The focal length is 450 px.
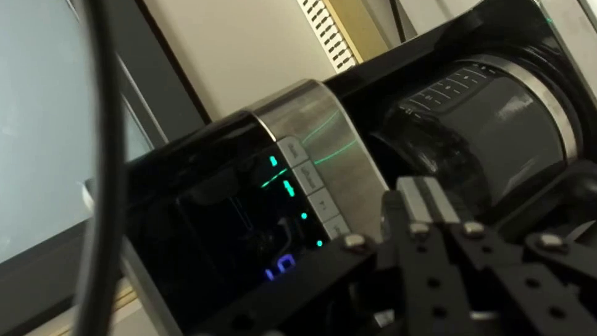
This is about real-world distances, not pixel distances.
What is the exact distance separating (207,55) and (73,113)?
0.213 meters

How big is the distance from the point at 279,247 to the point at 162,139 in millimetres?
413

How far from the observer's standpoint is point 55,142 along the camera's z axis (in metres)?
0.664

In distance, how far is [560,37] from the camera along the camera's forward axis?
313 millimetres

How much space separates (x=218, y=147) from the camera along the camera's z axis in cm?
24.5

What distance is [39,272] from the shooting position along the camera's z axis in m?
0.586

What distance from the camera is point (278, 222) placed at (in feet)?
0.812

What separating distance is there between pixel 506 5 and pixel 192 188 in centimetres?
27.1

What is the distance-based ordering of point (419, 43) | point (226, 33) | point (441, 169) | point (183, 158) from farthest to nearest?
point (226, 33)
point (419, 43)
point (441, 169)
point (183, 158)

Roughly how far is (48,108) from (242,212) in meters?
0.538

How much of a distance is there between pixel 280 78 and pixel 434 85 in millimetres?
341

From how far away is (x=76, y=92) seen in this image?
673mm

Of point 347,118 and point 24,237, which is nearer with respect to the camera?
point 347,118

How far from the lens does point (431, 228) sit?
0.128 metres

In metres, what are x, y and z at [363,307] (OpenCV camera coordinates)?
(0.018, 0.038, 0.122)

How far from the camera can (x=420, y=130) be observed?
31.9 cm

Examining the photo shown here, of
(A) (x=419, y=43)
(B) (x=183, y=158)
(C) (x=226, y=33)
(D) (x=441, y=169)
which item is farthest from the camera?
(C) (x=226, y=33)

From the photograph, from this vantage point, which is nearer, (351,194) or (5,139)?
(351,194)

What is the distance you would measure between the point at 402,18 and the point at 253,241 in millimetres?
539

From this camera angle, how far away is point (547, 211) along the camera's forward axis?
0.998 ft

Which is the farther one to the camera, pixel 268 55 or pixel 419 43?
pixel 268 55

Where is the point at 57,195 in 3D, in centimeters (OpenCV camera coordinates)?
(-33.1, 3.8, 65.9)

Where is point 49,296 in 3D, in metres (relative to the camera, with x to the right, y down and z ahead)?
(-0.301, 0.156, 0.582)
